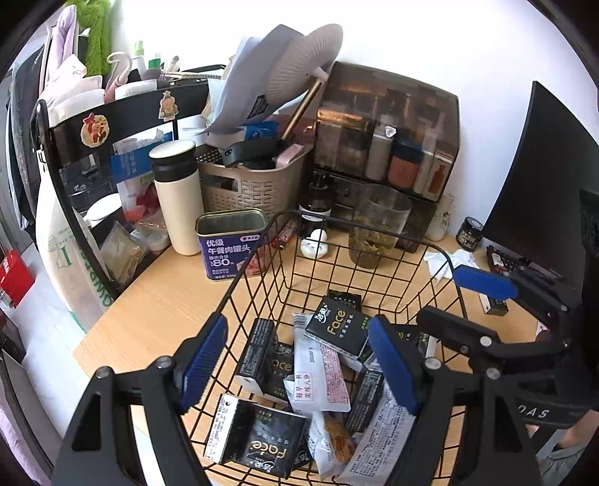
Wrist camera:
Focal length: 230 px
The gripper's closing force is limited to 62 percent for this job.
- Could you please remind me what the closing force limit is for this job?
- The closing force limit is 62 percent.
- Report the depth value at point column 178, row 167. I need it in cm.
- 24.9 cm
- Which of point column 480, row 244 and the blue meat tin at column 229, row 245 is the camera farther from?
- Point column 480, row 244
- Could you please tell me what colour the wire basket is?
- The wire basket is black.
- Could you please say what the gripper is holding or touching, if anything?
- Nothing that can be clearly seen.
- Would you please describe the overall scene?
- A wooden desk holds a black wire basket filled with small packets, many of them black. Behind it are a tin, a cream bottle with a dark lid, a plastic basket of odds and ends, and a smoky see-through organiser. A dark screen stands on the right, and black gripper parts with blue pads reach in from the front.
